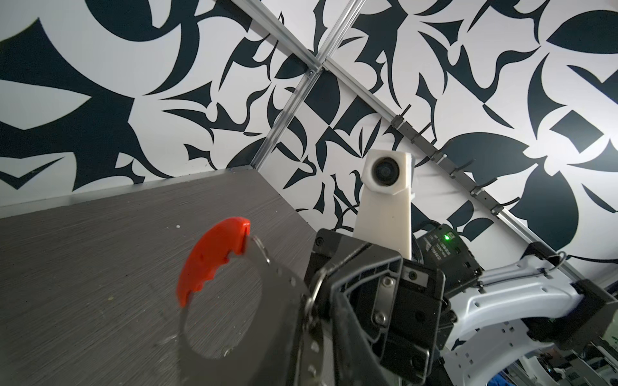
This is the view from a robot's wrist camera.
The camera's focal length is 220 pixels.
Tell me if the spot at pixel <175, 132> is beyond 1000 mm from the camera. No.
please estimate depth for the spot at pixel <431, 94> Estimated at 662 mm.
Of the spot at pixel <560, 51> and the spot at pixel <123, 355>, is the latter farther from the camera? No.
How far is the spot at pixel <177, 35> from me, looking through this camera? Roughly 360 mm from the viewpoint.
please estimate depth for the spot at pixel <113, 41> Maybe 302 mm.
How far is the spot at pixel <177, 35> away from the spot at pixel <560, 51>? Approximately 886 mm.
how far between the spot at pixel <175, 132> and the spot at pixel <541, 286> That's roughly 680 mm.
Depth of the spot at pixel <541, 286> from the viewer? Approximately 273 mm.
